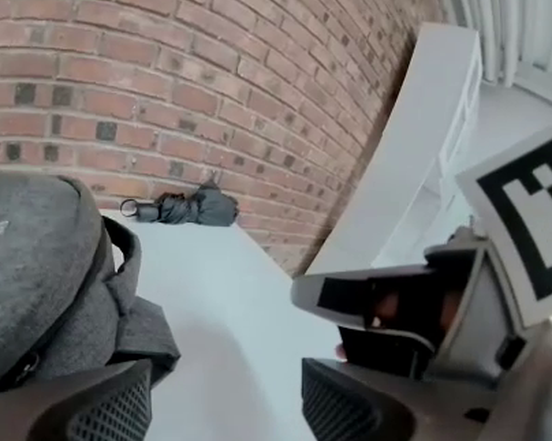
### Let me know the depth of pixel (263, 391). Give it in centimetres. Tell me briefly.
Around 19.9cm.

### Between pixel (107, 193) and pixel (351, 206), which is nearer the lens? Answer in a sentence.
The nearer one is pixel (107, 193).

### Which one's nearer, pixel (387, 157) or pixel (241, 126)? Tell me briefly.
Closer: pixel (241, 126)

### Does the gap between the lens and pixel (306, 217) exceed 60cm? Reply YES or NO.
YES

